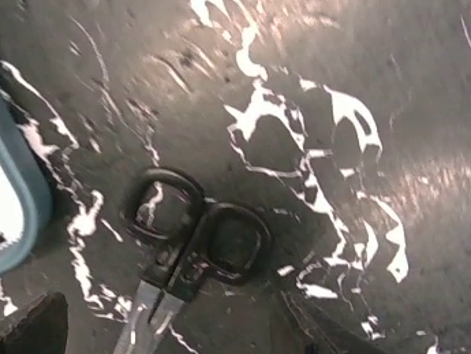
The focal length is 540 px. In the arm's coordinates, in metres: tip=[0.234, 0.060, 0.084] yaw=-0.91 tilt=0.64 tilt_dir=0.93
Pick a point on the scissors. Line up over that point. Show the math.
Scissors: pixel (184, 260)
Where the gripper would land: (207, 235)
Offset right in the image ≈ -0.009 m
Offset up in the image ≈ -0.011 m
Image right, in the arm's axes = (cos(yaw), sin(yaw)) = (cos(-0.91), sin(-0.91)) = (0.614, -0.790)
Image up, in the arm's axes = (-sin(yaw), cos(yaw)) = (0.790, 0.614)
Move = offset right × image right + offset up × image up = -0.009 × (0.614, -0.790) + (-0.011) × (0.790, 0.614) = (-0.014, 0.000) m
Target = tip + move = (0.234, 0.060) + (-0.014, 0.000) = (0.220, 0.060) m
Length of the move = √((-0.014)² + 0.000²) = 0.014 m
Lined up before moving (within 0.02 m)? 0.014 < 0.02, so yes
